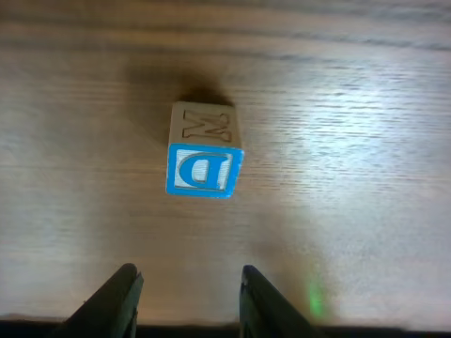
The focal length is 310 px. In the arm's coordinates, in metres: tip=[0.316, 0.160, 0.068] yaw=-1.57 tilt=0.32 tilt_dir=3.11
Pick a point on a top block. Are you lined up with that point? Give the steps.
Top block: pixel (205, 144)
Where the gripper would land: (189, 175)
Error right in the picture: about 0.007 m
Error up in the picture: about 0.016 m
Picture right, in the arm's axes = (cos(yaw), sin(yaw)) = (cos(-1.57), sin(-1.57)) = (0.001, -1.000)
Picture up, in the arm's axes = (-sin(yaw), cos(yaw)) = (1.000, 0.001)
Move = error right * picture right + error up * picture up = 0.007 * (0.001, -1.000) + 0.016 * (1.000, 0.001) = (0.016, -0.007) m
Target = tip + move = (0.316, 0.160) + (0.016, -0.007) = (0.332, 0.153) m
Length of the move = sqrt(0.016^2 + (-0.007)^2) = 0.017 m
Lined up (within 0.02 m)? 0.017 < 0.02, so yes
